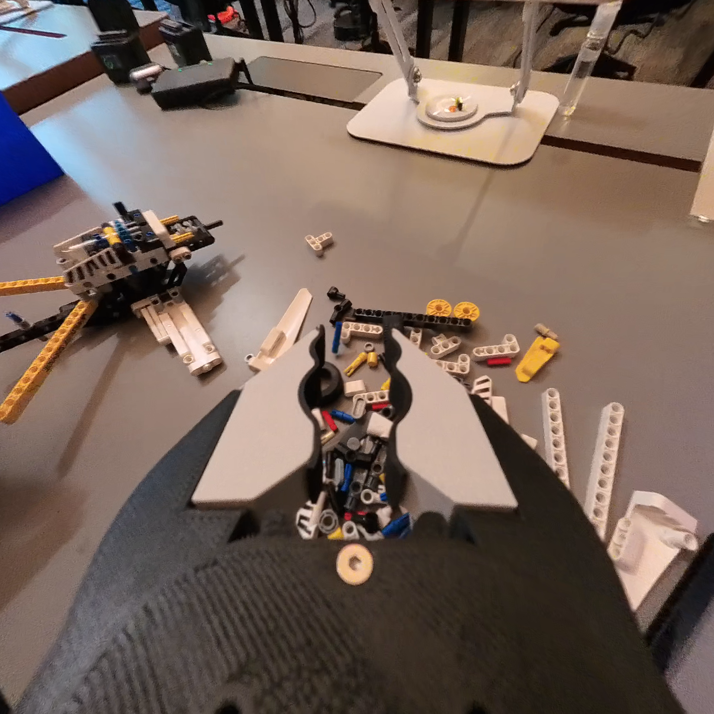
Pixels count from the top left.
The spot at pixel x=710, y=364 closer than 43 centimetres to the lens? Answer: yes
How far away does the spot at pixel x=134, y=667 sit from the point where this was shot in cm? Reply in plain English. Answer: Maybe 4.0 centimetres.
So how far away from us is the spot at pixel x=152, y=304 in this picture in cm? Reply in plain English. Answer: Close to 24.7 centimetres.
